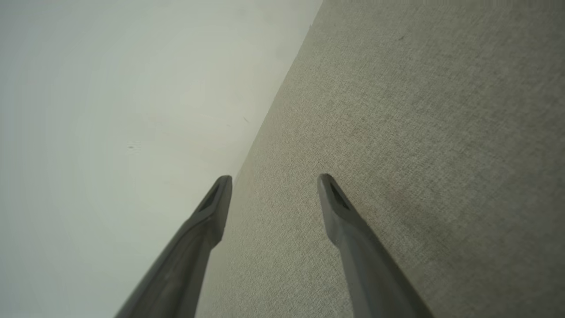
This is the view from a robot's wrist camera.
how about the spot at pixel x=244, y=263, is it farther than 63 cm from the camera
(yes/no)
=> No.
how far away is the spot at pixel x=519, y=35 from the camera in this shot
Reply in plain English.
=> It's roughly 9.6 cm from the lens.
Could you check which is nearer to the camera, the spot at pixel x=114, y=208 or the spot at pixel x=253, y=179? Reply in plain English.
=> The spot at pixel x=253, y=179 is the nearer one.
